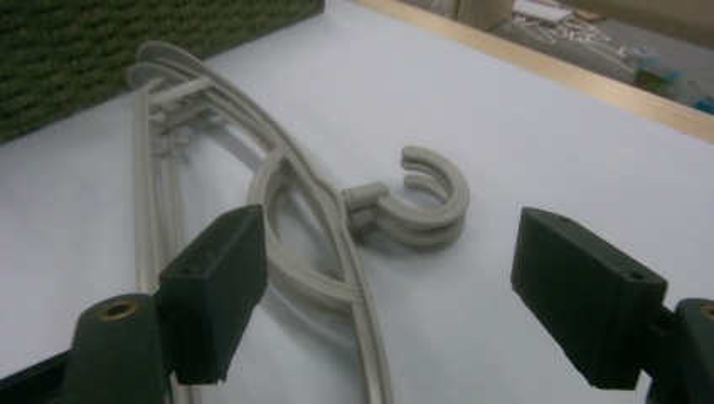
- What's the camera's distance to pixel [398, 329] in centimetres? Roughly is fine. Leave out the unit.
= 20
- What's the distance from my viewpoint to pixel [669, 246] in centimetres? Roughly is fine. Leave out the unit.
= 24
- Pixel [214, 189]: less than 40 cm from camera?
= Yes
- So how far is pixel [468, 219] from pixel [214, 189] in centimetres? Roughly is fine. Leave out the unit.
= 18
- How long would a straight line from pixel [568, 133] to pixel [669, 246] be in centimetres? Roughly is fine. Leave out the unit.
= 12
- distance camera pixel [302, 130]
I need it in centimetres. Roughly is fine. Leave out the unit.
= 31
- From this vantage point, how far off is pixel [468, 219] in centimetres? Roughly is fine. Leave out the unit.
= 25
- Where along the depth axis is pixel [169, 318], counting from the camera in centimetres? Roughly is fine. Leave out the unit.
= 7
